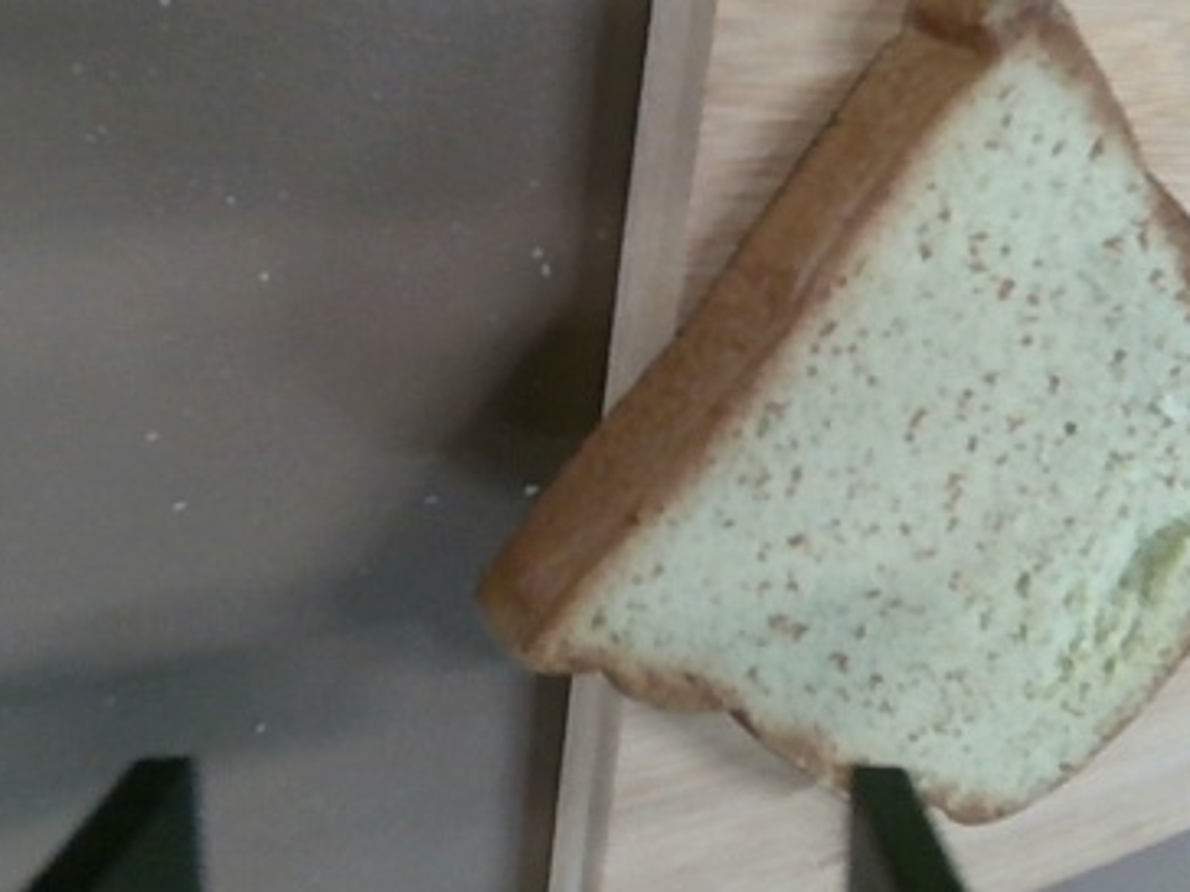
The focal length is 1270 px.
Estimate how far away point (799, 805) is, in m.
0.241
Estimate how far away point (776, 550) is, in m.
0.185
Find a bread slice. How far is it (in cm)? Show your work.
Position in the image: (959, 449)
Edge pixels: (751, 726), (1157, 181)
Size in the image = √((1157 - 751)² + (726 - 181)²) = 680 px
Real size ≈ 10.5 cm
Distance from the camera = focal length × real size / size in the image = 1270 × 10.5 / 680 = 19.6 cm
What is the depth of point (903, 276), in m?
0.176
